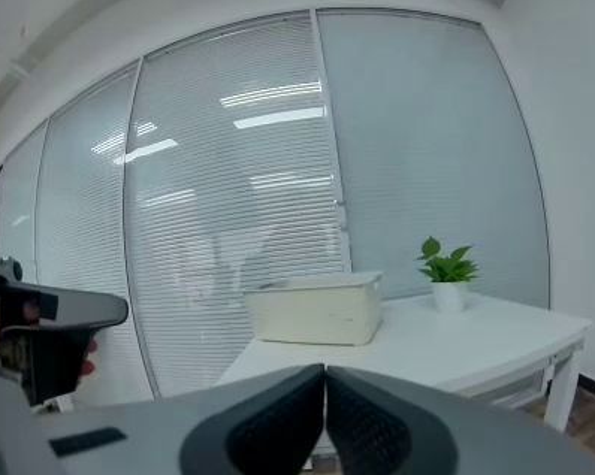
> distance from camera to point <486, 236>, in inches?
31 in
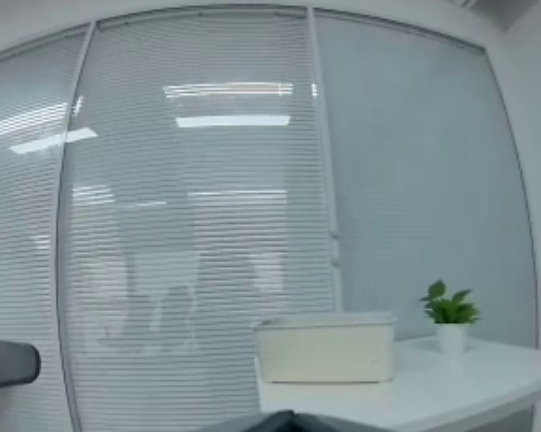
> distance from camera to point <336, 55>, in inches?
50 in
